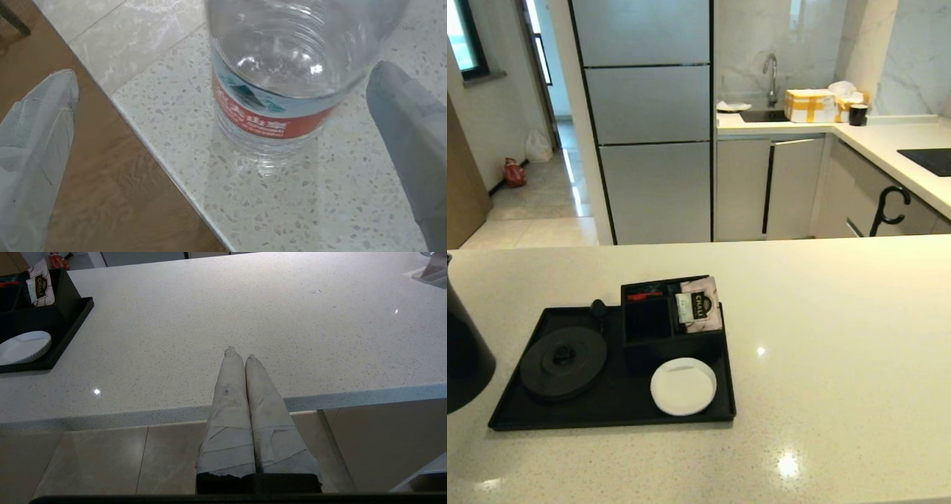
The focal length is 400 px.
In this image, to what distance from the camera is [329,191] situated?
9.69 inches

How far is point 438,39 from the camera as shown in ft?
0.888

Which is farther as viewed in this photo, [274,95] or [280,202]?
[280,202]

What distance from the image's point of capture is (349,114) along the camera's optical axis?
259mm

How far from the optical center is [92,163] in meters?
1.149

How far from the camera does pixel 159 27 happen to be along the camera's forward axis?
4.157 feet

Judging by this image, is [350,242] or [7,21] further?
[7,21]

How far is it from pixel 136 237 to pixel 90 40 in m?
0.640

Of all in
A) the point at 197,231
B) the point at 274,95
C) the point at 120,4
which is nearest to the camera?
the point at 274,95

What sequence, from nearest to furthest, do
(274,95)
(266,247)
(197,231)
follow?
(274,95) → (266,247) → (197,231)

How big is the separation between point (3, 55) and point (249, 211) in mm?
1285

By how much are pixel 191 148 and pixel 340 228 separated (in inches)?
3.90

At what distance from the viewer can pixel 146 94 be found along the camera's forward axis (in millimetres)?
265

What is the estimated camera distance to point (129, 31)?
1269 mm

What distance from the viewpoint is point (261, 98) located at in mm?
144

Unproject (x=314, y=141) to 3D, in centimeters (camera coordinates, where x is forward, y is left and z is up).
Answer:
(25.5, -5.5, -0.9)

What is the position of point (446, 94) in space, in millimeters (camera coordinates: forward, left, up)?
(261, -138, 20)

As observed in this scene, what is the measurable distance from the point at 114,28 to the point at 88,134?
14.38 inches

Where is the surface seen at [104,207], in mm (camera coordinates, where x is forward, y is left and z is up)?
(1114, 339, -228)

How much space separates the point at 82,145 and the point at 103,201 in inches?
6.95

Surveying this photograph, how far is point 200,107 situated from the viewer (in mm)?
262

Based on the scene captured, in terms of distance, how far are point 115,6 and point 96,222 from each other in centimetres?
69.7

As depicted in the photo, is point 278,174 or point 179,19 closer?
point 278,174
